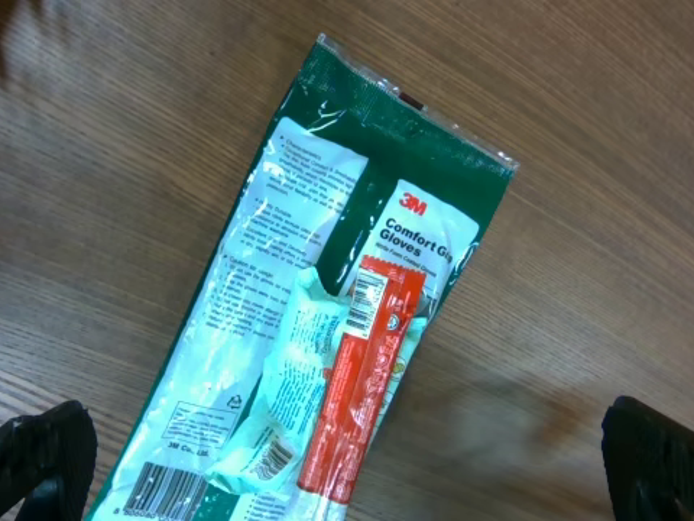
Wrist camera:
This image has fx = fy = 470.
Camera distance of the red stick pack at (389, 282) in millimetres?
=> Approximately 230 mm.
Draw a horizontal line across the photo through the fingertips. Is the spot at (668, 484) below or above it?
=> Below.
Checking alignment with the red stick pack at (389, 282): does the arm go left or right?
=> Right.
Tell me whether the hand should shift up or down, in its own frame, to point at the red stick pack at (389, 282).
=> Down.
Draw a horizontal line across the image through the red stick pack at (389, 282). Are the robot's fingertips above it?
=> No.
